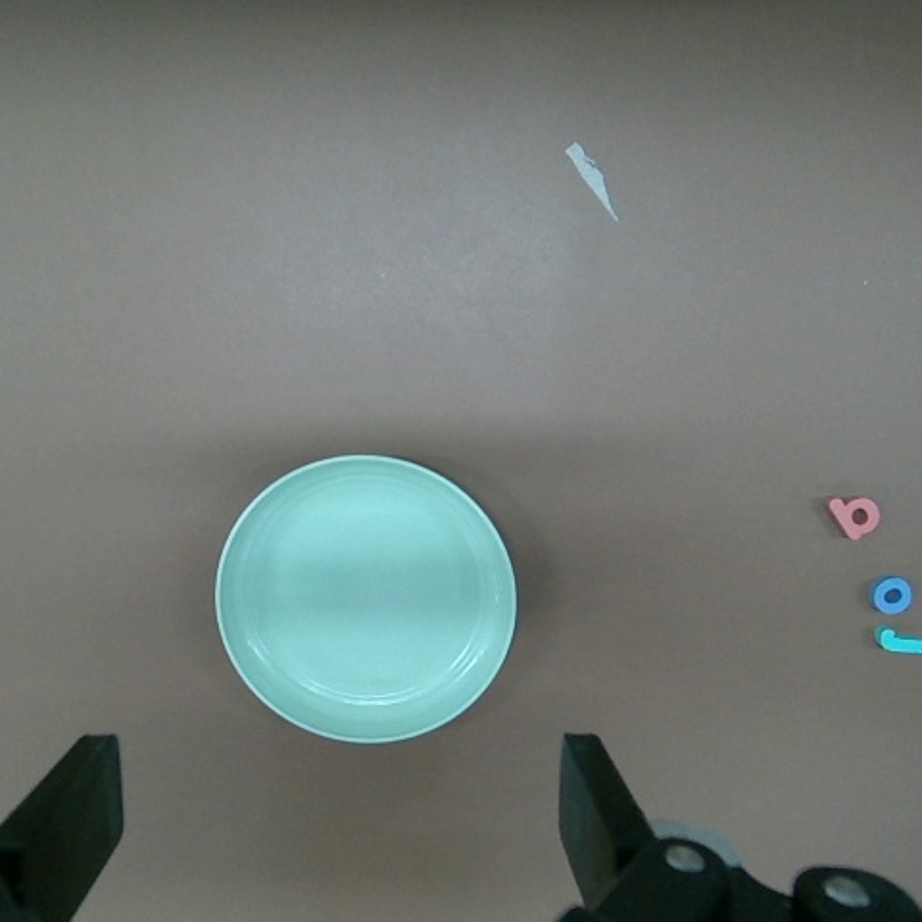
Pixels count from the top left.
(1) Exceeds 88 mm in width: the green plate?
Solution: yes
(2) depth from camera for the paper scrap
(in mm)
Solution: It's roughly 462 mm from the lens.
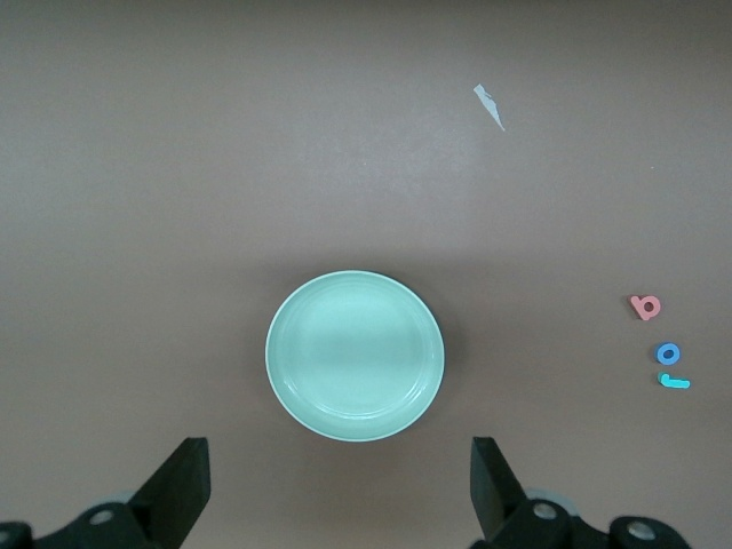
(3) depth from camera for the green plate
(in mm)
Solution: It's roughly 514 mm from the lens.
